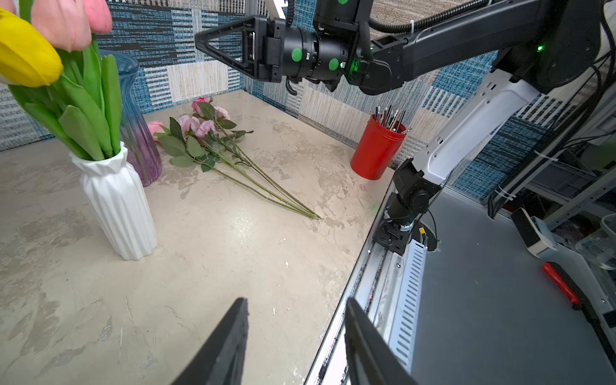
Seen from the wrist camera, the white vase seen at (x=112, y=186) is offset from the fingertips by 22.2 centimeters left.
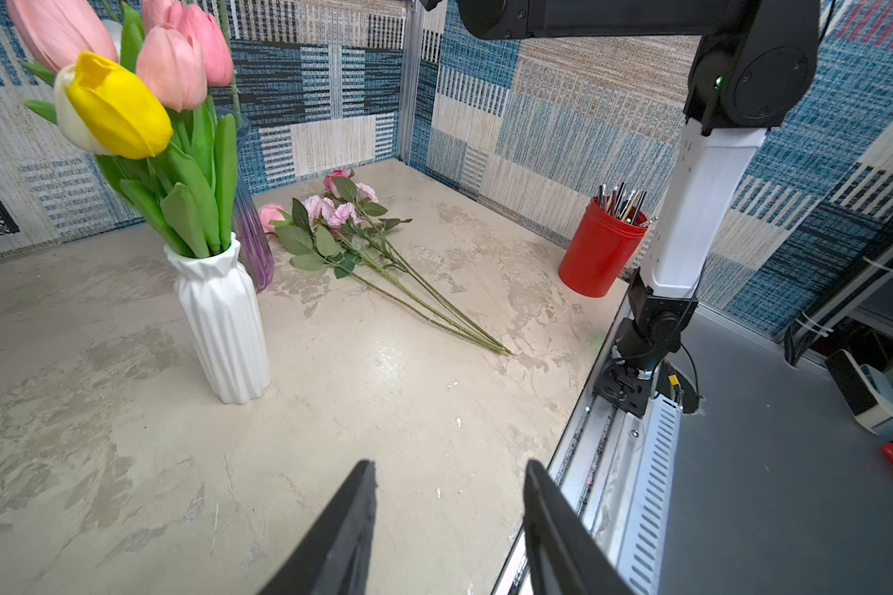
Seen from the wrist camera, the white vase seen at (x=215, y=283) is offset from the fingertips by 19.9 centimeters left.
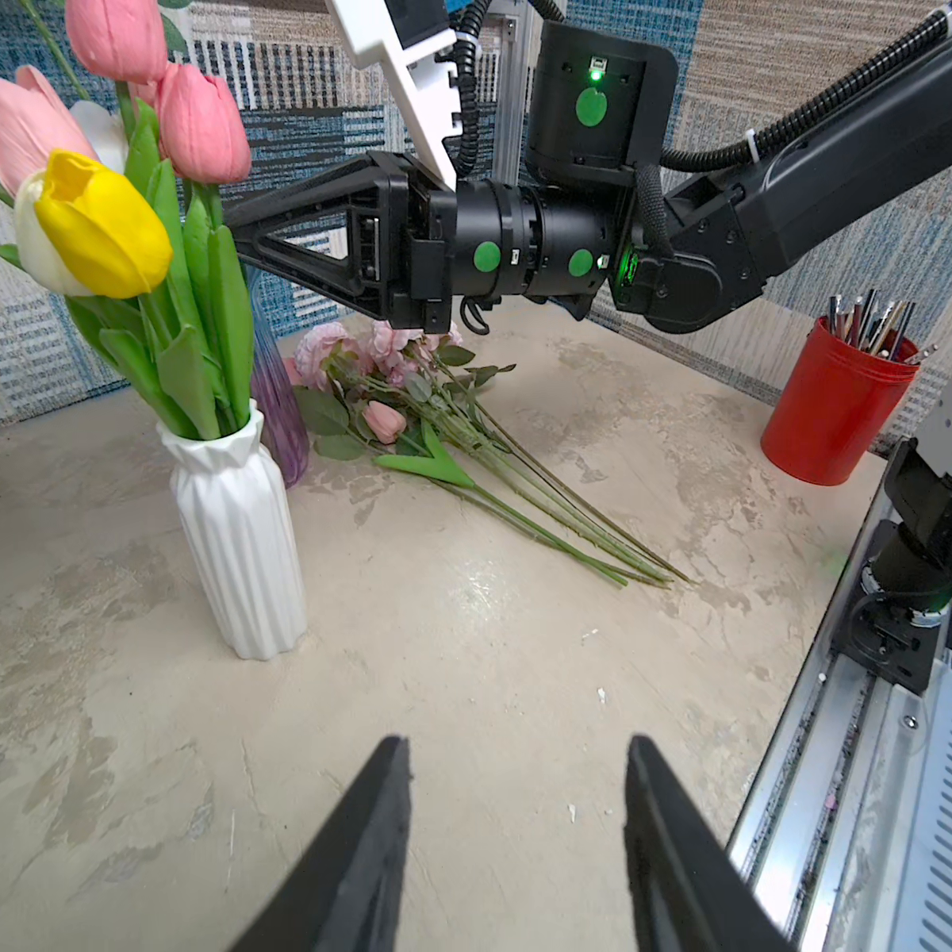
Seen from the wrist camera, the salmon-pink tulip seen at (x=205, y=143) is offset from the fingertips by 13.7 centimeters left.
